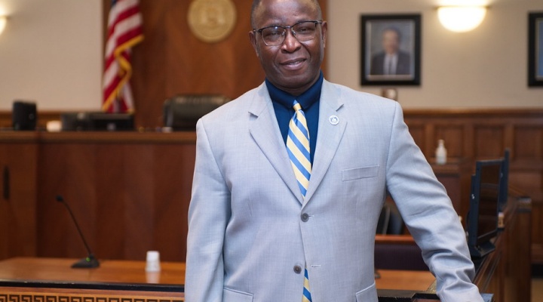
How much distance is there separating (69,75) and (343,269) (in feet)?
26.5

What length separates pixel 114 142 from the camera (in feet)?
20.8

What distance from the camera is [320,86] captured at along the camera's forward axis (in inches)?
79.2

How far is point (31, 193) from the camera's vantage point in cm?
630

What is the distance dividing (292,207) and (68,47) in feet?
26.5

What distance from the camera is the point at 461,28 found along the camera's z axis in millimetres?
8352

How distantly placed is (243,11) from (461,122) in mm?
2828

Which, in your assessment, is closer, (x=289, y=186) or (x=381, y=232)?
(x=289, y=186)

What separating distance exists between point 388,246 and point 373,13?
454 centimetres

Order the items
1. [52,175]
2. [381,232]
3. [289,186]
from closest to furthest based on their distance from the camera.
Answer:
1. [289,186]
2. [381,232]
3. [52,175]

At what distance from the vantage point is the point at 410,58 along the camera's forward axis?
859 cm

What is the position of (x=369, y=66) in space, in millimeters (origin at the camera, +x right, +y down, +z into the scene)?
(1139, -973, 8680)

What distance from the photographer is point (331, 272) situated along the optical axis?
1.90 m

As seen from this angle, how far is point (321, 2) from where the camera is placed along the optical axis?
8719mm

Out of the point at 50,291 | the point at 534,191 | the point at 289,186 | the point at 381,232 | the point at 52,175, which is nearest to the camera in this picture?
the point at 289,186

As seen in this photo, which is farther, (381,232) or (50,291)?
(381,232)

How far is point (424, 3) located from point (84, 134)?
13.9ft

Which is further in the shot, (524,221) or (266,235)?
(524,221)

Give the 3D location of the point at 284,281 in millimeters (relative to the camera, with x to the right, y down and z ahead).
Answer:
(34, 333, 1906)

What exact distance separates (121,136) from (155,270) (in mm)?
2462

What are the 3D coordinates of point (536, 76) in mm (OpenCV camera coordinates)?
(2980, -835, 8430)

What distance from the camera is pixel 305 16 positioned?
1.92 meters

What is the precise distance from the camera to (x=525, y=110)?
27.4 feet
